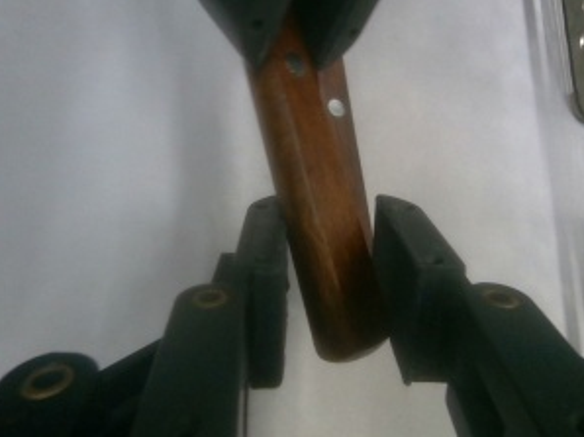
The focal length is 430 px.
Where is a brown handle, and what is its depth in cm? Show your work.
Location: (300, 95)
Endpoints: (286, 24), (353, 357)
Apparent span = √((353 − 286)² + (357 − 24)²) = 340 px
Real span ≈ 7.3 cm
Depth = focal length × real span ÷ apparent span = 430 × 7.3 ÷ 340 = 9.2 cm
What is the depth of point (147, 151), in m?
0.12
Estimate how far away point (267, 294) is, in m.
0.07
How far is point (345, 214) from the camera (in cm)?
8.0
